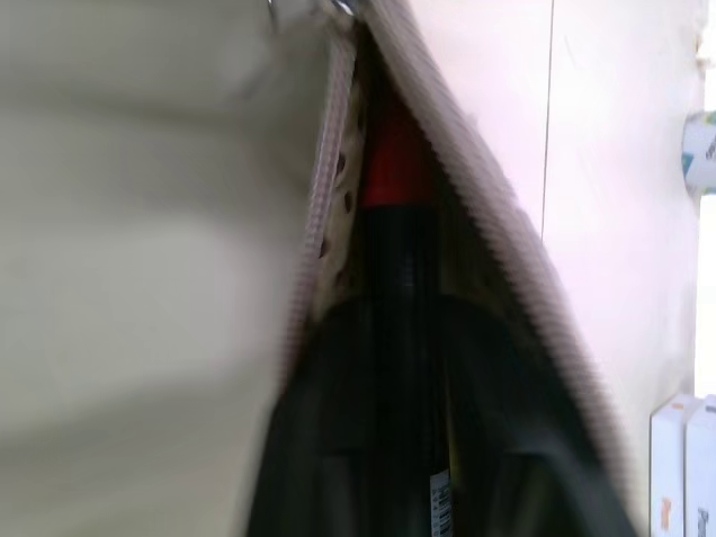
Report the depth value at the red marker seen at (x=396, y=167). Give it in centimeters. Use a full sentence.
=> Seen from the camera, the red marker seen at (x=396, y=167) lies at a depth of 9.3 centimeters.
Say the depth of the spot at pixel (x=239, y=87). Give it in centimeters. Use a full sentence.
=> Looking through the camera, the spot at pixel (x=239, y=87) is about 11.8 centimeters away.
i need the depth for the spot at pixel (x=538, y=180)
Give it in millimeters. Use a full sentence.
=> Measured from the camera, the spot at pixel (x=538, y=180) is 253 millimeters away.
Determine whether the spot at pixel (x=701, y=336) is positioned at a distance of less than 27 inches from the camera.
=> yes
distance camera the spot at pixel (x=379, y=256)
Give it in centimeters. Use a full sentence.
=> The spot at pixel (x=379, y=256) sits 9.5 centimeters from the camera.
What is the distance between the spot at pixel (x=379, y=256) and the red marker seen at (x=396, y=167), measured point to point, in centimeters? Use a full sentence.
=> The actual distance between the spot at pixel (x=379, y=256) and the red marker seen at (x=396, y=167) is close to 1.9 centimeters.
